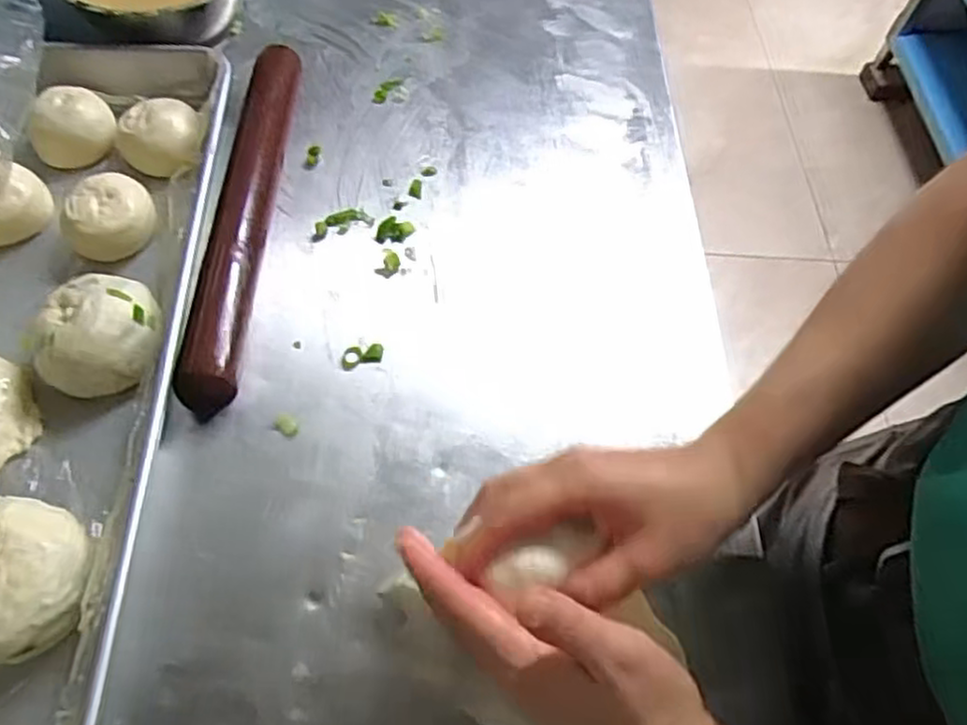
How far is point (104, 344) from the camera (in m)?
0.438
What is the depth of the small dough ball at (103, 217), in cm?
51.9
